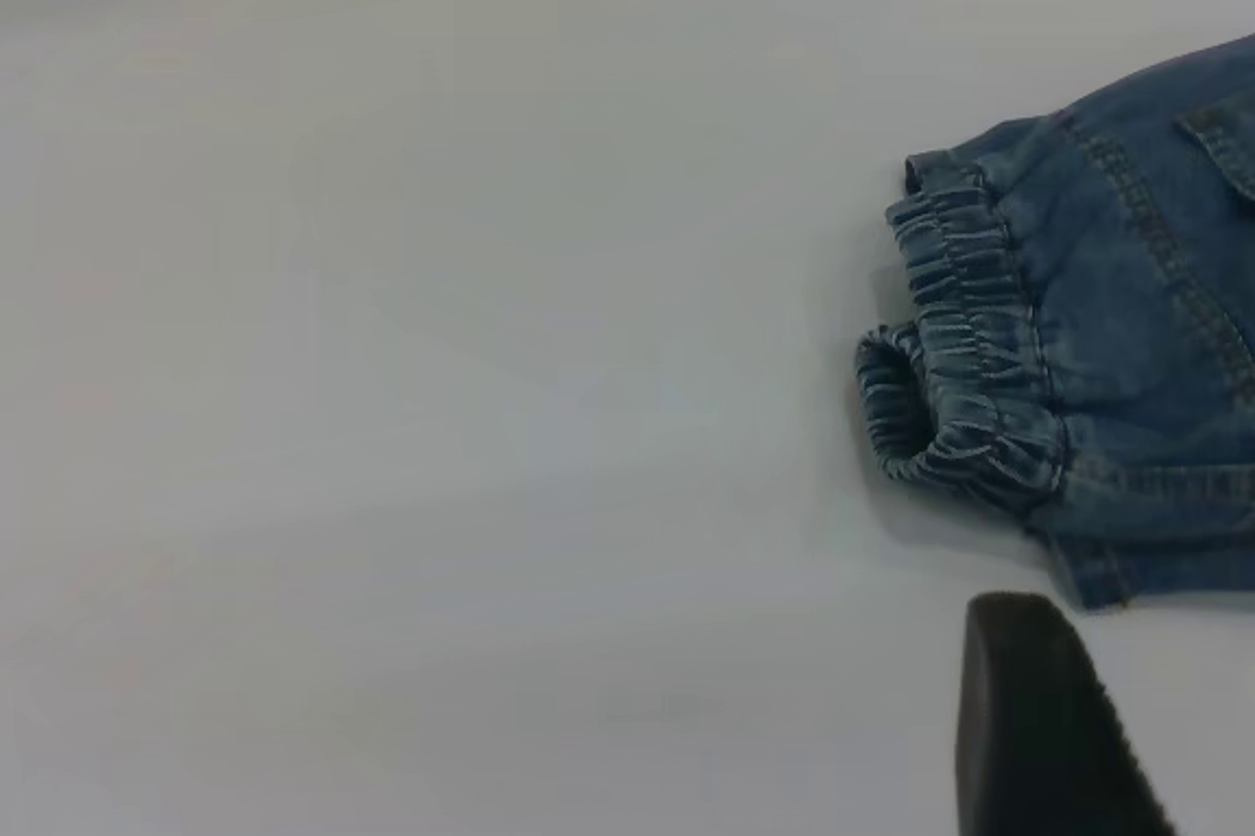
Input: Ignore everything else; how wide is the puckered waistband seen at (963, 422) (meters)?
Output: 0.069 metres
